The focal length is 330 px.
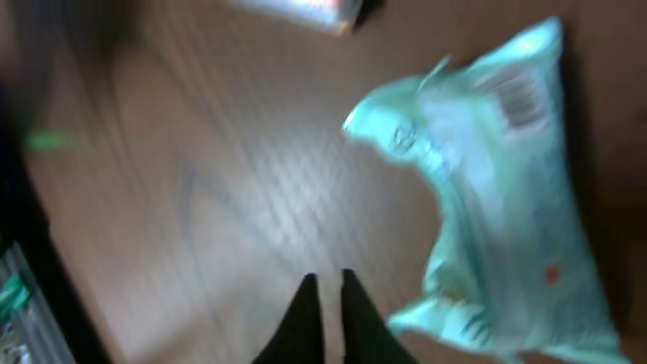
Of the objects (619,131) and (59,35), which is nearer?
(619,131)

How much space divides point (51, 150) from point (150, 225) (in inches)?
4.69

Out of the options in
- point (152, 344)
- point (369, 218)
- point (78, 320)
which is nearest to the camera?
point (369, 218)

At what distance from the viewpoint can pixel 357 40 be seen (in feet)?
0.509

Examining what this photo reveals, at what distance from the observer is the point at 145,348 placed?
242mm

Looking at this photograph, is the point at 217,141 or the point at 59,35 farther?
the point at 59,35

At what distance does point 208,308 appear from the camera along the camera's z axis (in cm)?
21.2

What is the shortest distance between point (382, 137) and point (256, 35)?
0.091 m

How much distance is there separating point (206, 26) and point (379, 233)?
15.1 cm

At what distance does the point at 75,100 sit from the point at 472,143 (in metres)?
0.271

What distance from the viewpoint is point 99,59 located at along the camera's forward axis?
22.6 centimetres

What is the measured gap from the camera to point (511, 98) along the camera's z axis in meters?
0.120

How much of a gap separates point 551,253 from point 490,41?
0.086m

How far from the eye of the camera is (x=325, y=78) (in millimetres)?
164

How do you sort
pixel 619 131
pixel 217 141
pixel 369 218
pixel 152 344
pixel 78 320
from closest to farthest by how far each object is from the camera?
pixel 619 131 → pixel 369 218 → pixel 217 141 → pixel 152 344 → pixel 78 320

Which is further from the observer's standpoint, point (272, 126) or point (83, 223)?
point (83, 223)

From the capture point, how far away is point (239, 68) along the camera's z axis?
18.2 centimetres

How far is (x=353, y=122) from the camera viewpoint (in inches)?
6.20

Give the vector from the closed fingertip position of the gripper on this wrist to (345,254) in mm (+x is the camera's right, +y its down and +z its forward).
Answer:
(13, 3, 75)

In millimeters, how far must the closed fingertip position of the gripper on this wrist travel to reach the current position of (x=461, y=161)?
77

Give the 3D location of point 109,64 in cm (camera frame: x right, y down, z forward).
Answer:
(-14.5, -8.0, 22.3)

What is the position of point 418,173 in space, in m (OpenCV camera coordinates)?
(0.045, -0.003, 0.151)

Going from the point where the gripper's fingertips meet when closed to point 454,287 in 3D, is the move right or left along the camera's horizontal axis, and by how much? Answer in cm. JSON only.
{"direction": "right", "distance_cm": 5.3}

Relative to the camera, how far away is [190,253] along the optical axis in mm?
214

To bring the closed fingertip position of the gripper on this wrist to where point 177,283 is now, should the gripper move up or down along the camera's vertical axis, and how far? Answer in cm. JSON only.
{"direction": "down", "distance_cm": 3.5}

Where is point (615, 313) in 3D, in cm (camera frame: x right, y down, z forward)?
(11.5, 5.2, 12.7)

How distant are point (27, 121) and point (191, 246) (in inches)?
7.52
